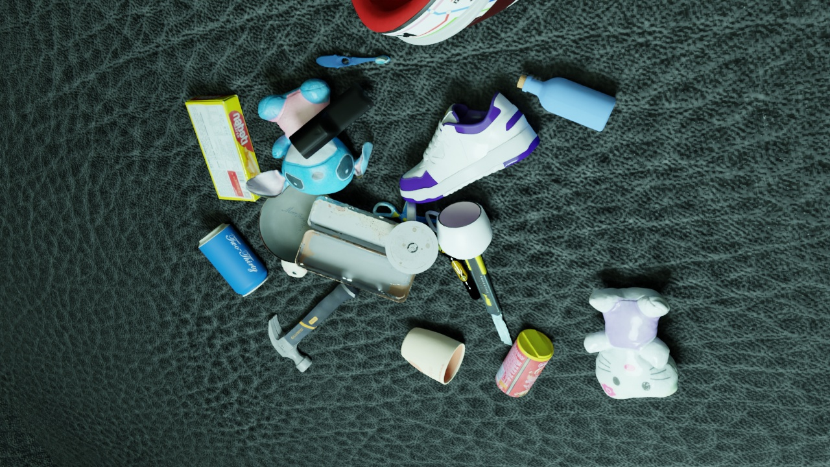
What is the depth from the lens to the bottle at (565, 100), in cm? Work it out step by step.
Edges: (518, 80), (610, 115)
Physical span across the line of sight ≈ 13.4 cm
Span in the image = √((610 − 518)² + (115 − 80)²) = 98 px
Focal length ≈ 600 px
Depth = focal length × physical span / span in the image = 600 × 13.4 / 98 = 82.0 cm
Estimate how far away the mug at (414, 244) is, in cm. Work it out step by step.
Edges: (412, 220), (412, 274)
Physical span across the line of sight ≈ 8.9 cm
Span in the image = 274 − 220 = 54 px
Depth = focal length × physical span / span in the image = 600 × 8.9 / 54 = 98.9 cm
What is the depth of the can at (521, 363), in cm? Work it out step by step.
Edges: (543, 333), (503, 392)
Physical span across the line of sight ≈ 13.0 cm
Span in the image = √((543 − 503)² + (392 − 333)²) = 71 px
Depth = focal length × physical span / span in the image = 600 × 13.0 / 71 = 109.9 cm
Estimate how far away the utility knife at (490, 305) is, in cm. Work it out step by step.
Edges: (473, 258), (508, 345)
Physical span across the line of sight ≈ 16.8 cm
Span in the image = √((508 − 473)² + (345 − 258)²) = 94 px
Depth = focal length × physical span / span in the image = 600 × 16.8 / 94 = 107.2 cm
